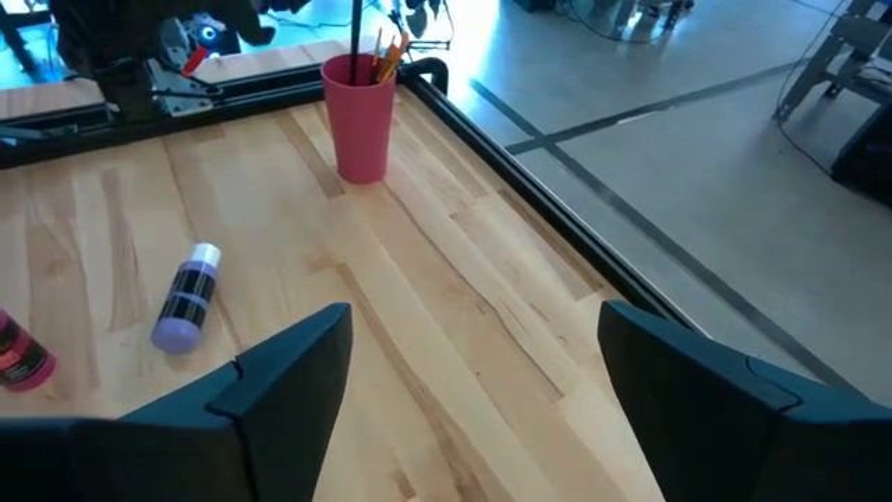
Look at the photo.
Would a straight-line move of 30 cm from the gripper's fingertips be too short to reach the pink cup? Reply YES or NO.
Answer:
YES.
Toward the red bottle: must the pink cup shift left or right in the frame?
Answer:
left
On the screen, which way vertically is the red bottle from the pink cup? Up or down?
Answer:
down
